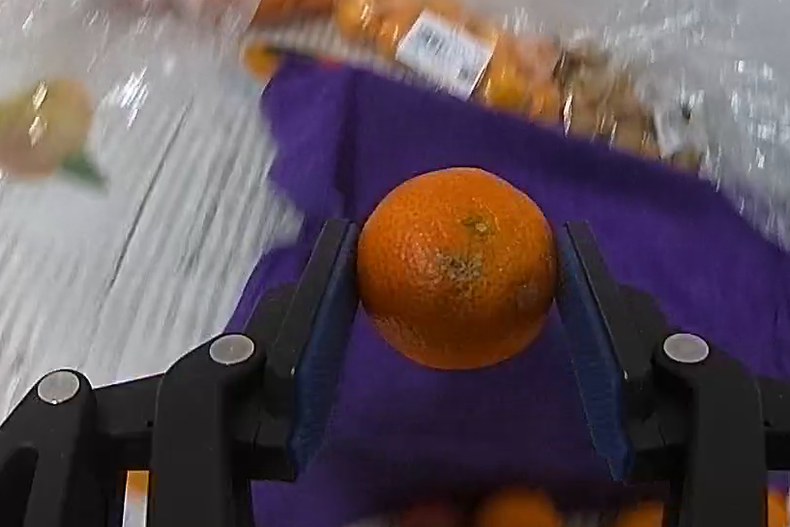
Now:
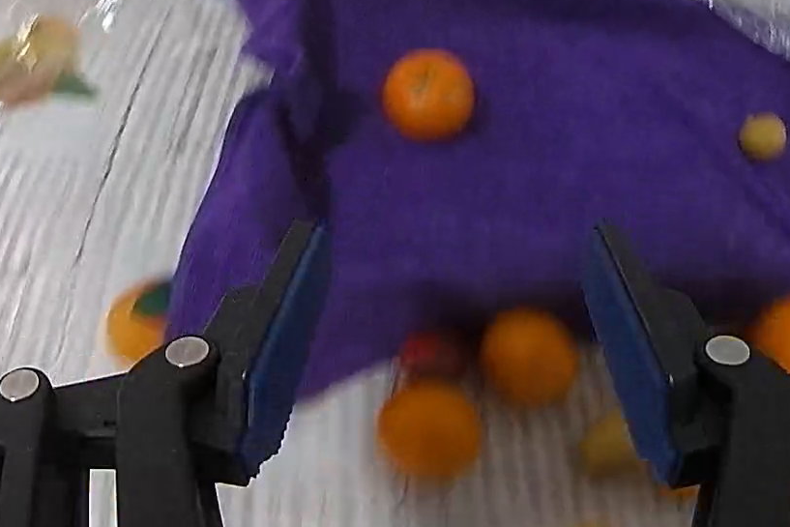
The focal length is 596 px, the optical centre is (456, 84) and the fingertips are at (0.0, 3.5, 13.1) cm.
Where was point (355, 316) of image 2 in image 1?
[356, 464]
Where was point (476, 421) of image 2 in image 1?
out of view
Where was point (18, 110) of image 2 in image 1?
[22, 182]
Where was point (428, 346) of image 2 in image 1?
[424, 513]
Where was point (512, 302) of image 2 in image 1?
[511, 480]
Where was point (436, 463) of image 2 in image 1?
out of view
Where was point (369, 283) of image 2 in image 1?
[374, 429]
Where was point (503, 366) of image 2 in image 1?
out of view
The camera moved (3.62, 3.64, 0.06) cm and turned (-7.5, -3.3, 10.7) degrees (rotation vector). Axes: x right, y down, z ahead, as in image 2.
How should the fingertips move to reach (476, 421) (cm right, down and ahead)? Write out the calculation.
Same point in image 1: out of view, so can't triangulate
Depth ~ 16.3 cm
Right of the camera ~ 0.6 cm
Down from the camera ~ 10.4 cm
Offset = (right, down, depth) - fingertips = (0.6, 10.4, 16.3) - (0.0, 3.5, 13.1) = (0.6, 6.9, 3.2) cm
Between the fingers? no
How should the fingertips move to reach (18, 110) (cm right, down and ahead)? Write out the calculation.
Same point in image 1: (22, 182)
Lens distortion: too large to triangulate
Depth ~ 23.2 cm
Right of the camera ~ -21.2 cm
Down from the camera ~ 1.3 cm
Offset = (right, down, depth) - fingertips = (-21.2, 1.3, 23.2) - (0.0, 3.5, 13.1) = (-21.2, -2.2, 10.1) cm
Between the fingers? no
